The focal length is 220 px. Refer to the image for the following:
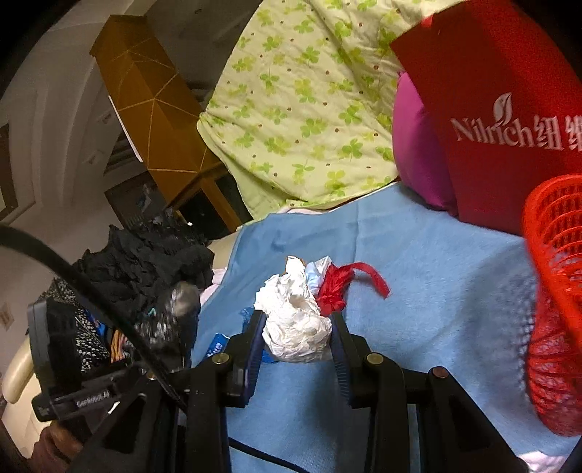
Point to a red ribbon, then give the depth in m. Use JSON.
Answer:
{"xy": [340, 286], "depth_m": 0.329}

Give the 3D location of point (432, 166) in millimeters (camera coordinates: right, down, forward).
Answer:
(268, -175, 349)

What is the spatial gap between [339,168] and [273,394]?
2.837ft

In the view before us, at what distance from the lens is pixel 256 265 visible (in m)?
0.718

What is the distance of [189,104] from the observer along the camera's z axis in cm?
106.5

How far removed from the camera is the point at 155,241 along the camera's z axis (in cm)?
84.9

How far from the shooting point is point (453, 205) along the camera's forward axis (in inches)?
13.57

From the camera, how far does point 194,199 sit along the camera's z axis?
1.156m

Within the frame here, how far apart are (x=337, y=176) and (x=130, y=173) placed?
472.1 cm

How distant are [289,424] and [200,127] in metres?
1.420

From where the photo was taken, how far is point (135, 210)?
364.3 cm

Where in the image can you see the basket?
(553, 291)

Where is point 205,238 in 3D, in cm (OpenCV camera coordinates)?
(-47.1, -9.3, 110.8)

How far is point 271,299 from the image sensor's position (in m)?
0.130

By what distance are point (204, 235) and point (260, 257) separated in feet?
2.112

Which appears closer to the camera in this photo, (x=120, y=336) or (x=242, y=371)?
(x=242, y=371)

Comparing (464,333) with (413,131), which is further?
(413,131)

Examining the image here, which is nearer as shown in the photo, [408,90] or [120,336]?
[408,90]

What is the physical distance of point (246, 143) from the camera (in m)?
1.044
